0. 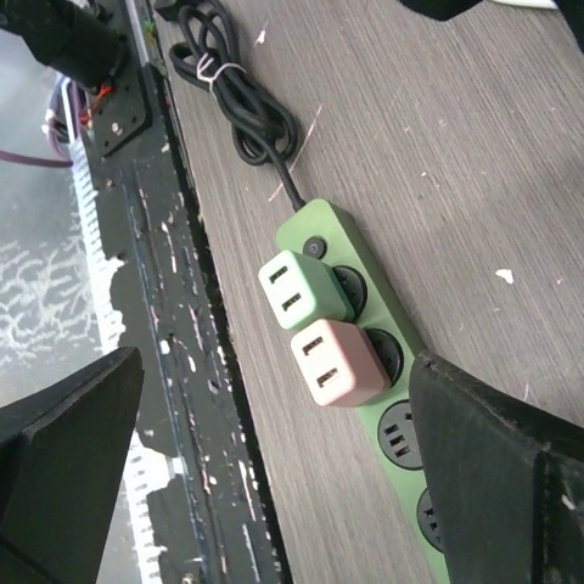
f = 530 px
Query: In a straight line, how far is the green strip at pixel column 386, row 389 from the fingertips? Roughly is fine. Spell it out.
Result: one hundred forty-five millimetres
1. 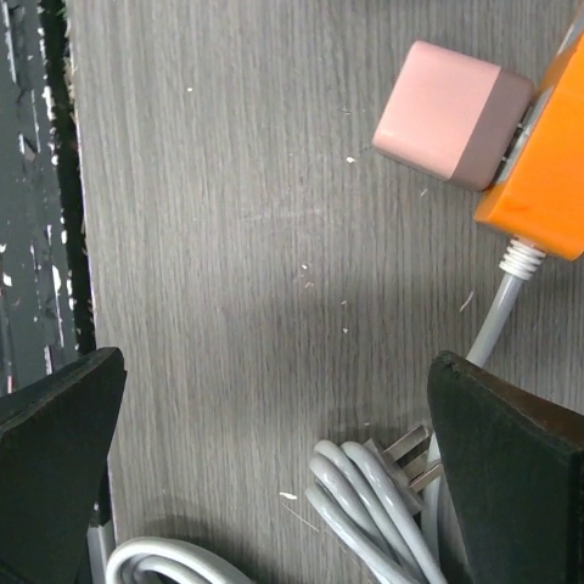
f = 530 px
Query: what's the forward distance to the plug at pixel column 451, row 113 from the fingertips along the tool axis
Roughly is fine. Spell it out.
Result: eighty-six millimetres
